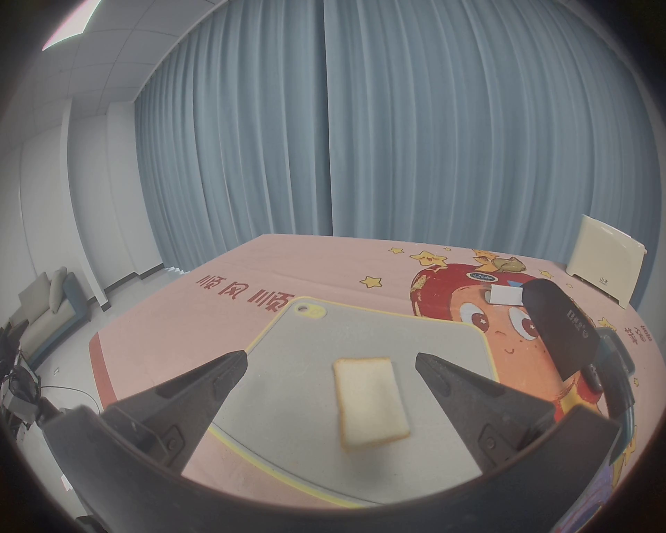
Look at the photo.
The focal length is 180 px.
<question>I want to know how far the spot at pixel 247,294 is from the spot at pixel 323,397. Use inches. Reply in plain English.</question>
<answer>8.3 inches</answer>
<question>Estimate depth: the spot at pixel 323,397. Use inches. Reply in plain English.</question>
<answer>Depth: 5.2 inches.</answer>
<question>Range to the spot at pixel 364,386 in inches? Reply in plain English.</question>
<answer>Roughly 5.4 inches.</answer>
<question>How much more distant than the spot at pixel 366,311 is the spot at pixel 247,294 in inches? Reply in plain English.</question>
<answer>The gap is 2.1 inches.</answer>
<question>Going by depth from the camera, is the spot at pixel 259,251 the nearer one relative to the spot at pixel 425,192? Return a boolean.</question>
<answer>true</answer>
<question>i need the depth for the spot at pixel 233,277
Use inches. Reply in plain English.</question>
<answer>Close to 13.4 inches.</answer>
